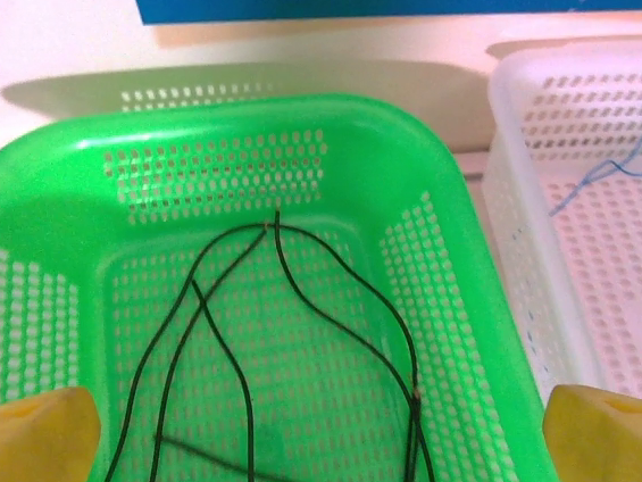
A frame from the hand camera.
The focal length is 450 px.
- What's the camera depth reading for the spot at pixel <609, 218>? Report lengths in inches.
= 14.3
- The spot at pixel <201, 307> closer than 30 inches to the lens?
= yes
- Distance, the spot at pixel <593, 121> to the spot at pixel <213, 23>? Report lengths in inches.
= 11.1
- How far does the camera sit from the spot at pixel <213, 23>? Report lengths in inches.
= 9.4
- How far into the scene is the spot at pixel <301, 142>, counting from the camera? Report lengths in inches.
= 10.9
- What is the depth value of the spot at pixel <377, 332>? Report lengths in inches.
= 12.0
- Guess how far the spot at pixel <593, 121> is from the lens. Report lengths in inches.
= 13.2
